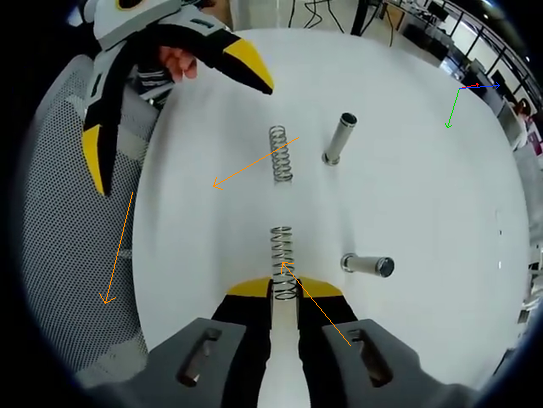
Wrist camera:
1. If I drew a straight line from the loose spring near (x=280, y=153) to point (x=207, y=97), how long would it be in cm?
13.4 centimeters
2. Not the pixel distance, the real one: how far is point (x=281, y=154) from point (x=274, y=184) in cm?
3.0 centimeters
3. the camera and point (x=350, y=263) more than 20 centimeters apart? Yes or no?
no
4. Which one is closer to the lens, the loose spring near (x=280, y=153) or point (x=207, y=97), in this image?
the loose spring near (x=280, y=153)
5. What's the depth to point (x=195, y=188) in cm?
15.6 centimeters
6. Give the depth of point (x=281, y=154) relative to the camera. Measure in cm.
16.2 centimeters
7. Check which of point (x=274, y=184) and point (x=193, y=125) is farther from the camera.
point (x=193, y=125)
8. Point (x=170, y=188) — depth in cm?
15.7 centimeters
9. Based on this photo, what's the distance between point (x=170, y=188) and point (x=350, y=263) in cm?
17.5 centimeters
